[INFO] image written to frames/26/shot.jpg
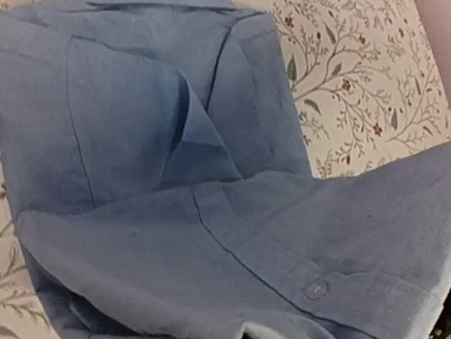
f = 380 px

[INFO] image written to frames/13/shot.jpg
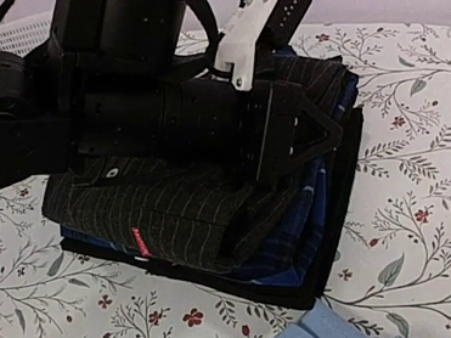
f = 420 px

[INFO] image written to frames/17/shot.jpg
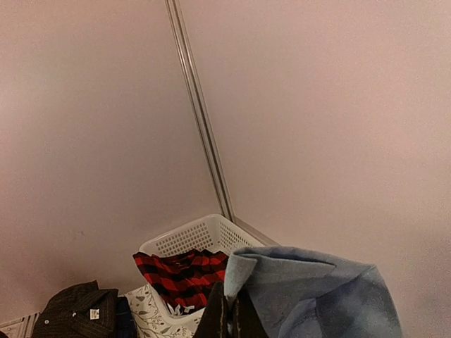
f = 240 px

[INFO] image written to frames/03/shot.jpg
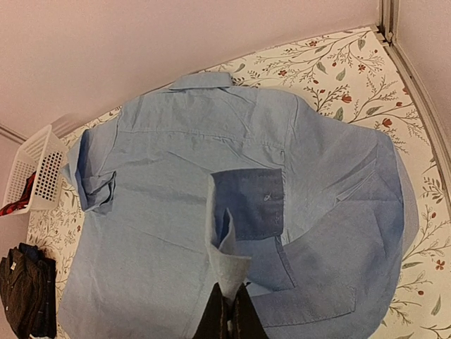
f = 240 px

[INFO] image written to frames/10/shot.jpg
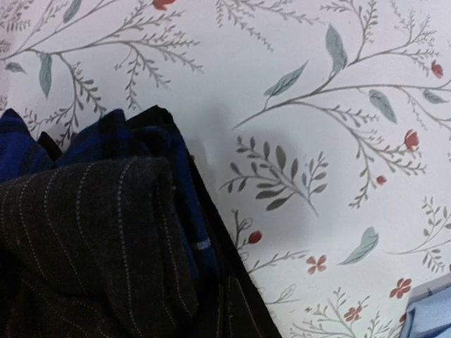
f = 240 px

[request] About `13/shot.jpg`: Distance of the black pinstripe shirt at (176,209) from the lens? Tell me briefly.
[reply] It's roughly 272 mm from the lens.
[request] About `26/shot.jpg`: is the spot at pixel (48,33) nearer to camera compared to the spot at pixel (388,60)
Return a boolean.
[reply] True
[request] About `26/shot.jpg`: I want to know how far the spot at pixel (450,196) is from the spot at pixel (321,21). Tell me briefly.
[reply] Roughly 342 mm in a straight line.
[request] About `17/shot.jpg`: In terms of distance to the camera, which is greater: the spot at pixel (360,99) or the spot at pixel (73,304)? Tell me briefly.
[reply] That's the spot at pixel (73,304).
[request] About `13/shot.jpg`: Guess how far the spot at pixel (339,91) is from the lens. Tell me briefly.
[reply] About 330 mm from the camera.
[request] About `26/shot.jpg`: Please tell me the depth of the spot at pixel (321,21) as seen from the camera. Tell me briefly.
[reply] Approximately 438 mm.
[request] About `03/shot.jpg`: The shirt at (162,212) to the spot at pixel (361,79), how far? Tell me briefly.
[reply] Looks like 401 mm.
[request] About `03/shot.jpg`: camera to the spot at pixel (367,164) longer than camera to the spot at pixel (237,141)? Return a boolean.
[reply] False
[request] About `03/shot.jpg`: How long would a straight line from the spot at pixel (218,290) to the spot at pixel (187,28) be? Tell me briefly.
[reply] That's roughly 458 mm.
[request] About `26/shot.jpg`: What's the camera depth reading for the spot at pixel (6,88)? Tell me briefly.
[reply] 231 mm, roughly.
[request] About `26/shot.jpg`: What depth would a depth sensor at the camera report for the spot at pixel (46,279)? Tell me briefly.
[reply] Close to 224 mm.
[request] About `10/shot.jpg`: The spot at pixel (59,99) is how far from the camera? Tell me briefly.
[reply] Somewhere near 131 mm.
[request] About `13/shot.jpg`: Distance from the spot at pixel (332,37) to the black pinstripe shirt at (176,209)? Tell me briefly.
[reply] 367 mm or so.
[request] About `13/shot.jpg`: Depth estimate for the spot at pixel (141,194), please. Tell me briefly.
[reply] 286 mm from the camera.
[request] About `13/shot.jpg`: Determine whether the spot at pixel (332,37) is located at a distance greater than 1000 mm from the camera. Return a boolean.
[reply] False
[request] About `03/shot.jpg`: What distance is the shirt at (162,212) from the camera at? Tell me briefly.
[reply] The depth is 398 mm.
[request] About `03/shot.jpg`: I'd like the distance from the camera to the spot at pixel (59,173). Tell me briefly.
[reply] The spot at pixel (59,173) sits about 585 mm away.
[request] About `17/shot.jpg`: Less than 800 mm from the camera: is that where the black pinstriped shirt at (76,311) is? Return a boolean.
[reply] True
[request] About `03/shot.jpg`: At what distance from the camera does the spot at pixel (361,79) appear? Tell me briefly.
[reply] Estimated at 331 mm.
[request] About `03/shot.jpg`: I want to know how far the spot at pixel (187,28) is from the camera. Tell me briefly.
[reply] The spot at pixel (187,28) sits about 407 mm away.
